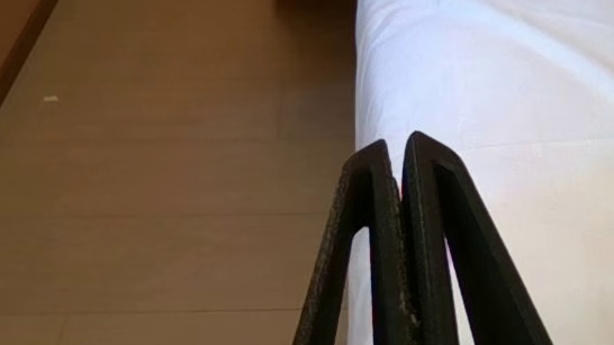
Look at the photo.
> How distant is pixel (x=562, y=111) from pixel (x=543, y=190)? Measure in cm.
7.2 cm.
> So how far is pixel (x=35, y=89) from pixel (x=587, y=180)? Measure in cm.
132.5 cm.
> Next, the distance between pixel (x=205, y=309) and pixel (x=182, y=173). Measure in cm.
30.9 cm.
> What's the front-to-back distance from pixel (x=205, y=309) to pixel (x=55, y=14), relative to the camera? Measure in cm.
65.3 cm.
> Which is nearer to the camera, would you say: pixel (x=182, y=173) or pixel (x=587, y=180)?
Pixel (x=587, y=180).
